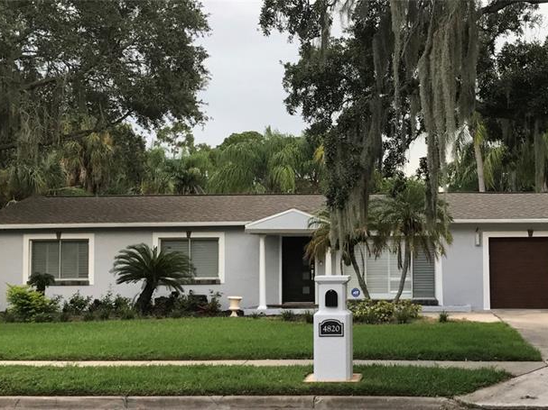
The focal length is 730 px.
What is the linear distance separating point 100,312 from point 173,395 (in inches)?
379

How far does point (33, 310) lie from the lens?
16450mm

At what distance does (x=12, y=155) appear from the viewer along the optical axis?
22.2m

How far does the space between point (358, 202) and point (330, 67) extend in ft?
11.8

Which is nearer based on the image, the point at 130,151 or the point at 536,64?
the point at 536,64

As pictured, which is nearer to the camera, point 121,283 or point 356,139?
point 356,139

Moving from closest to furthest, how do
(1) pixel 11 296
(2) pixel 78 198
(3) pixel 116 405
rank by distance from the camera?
1. (3) pixel 116 405
2. (1) pixel 11 296
3. (2) pixel 78 198

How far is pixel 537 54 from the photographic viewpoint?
10649mm

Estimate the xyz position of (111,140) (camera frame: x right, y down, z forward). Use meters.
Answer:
(-5.20, -2.09, 24.19)

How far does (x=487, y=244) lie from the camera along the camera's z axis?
1790 centimetres

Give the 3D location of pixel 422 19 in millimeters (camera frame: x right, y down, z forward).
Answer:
(1901, -2392, 9306)

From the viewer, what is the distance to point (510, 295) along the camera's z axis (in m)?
17.9

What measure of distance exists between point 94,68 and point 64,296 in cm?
576

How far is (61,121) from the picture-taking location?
727 inches

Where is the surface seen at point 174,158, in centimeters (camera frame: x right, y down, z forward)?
(-493, -235, 3727)

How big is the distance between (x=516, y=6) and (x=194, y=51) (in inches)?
358

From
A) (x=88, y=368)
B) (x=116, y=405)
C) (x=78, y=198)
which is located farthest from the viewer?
(x=78, y=198)

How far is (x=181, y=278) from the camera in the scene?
685 inches

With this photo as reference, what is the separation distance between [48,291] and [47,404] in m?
11.8

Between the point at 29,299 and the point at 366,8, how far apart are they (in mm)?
10388

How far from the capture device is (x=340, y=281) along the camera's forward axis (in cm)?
815

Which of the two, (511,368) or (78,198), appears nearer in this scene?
(511,368)

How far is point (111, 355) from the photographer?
33.6ft
